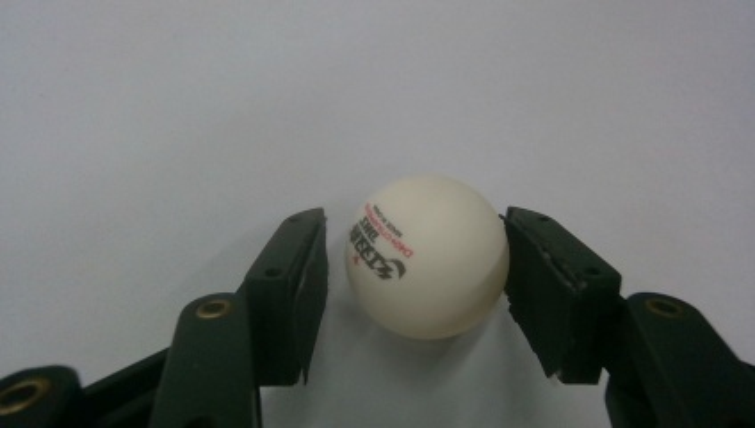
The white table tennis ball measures 32 millimetres across.
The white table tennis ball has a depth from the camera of 70 millimetres.
